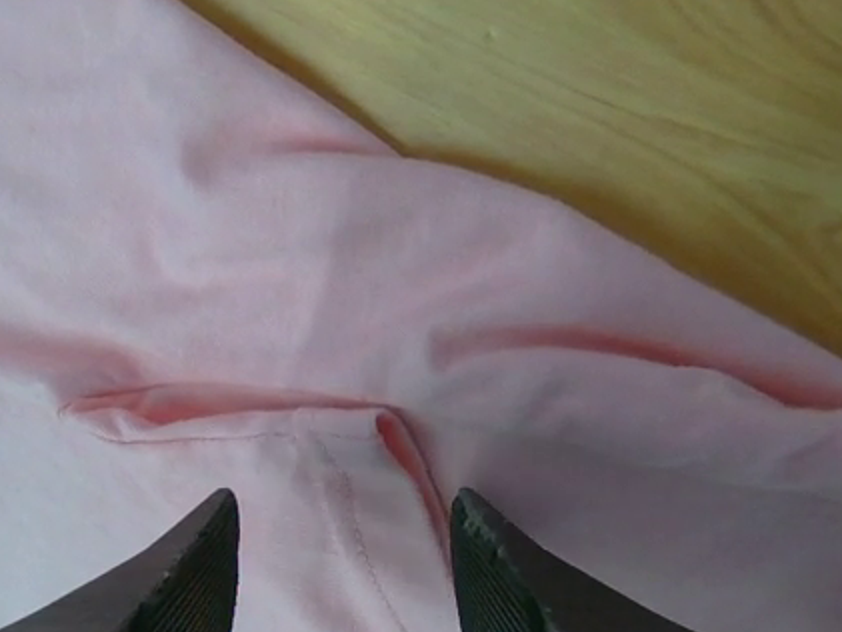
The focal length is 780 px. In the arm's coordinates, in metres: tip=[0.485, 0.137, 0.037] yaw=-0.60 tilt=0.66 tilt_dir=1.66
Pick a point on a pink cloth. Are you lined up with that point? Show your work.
Pink cloth: pixel (69, 275)
Spot straight below the gripper: (369, 485)
Offset right in the picture ≈ -0.082 m
Offset up in the picture ≈ 0.035 m
Picture right, in the arm's axes = (cos(yaw), sin(yaw)) = (cos(-0.60), sin(-0.60)) = (0.825, -0.565)
Picture up, in the arm's axes = (-sin(yaw), cos(yaw)) = (0.565, 0.825)
Move = offset right * picture right + offset up * picture up = -0.082 * (0.825, -0.565) + 0.035 * (0.565, 0.825) = (-0.048, 0.075) m
New position = tip + move = (0.485, 0.137) + (-0.048, 0.075) = (0.437, 0.212) m
Length of the move = sqrt((-0.048)^2 + 0.075^2) = 0.089 m
Lined up (within 0.02 m)? 0.089 >= 0.02, so no
